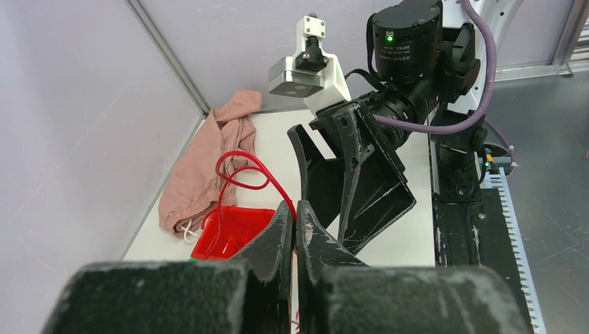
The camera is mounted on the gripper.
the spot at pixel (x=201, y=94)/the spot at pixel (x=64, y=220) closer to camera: The spot at pixel (x=64, y=220).
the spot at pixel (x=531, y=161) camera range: 57 centimetres.
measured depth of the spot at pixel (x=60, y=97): 64 centimetres.
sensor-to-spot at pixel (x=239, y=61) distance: 90 centimetres.
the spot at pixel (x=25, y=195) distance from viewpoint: 57 centimetres.
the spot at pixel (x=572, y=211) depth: 50 centimetres.
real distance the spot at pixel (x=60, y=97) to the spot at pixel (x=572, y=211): 101 centimetres.
